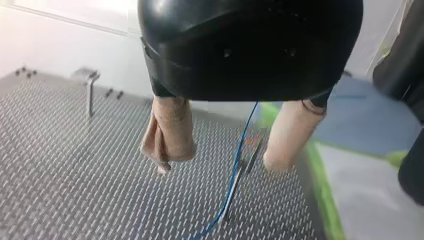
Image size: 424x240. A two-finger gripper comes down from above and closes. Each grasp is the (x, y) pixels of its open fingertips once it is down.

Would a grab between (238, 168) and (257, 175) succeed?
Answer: No

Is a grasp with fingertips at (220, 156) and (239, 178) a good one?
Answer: No

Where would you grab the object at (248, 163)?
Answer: [[243, 155], [261, 162]]

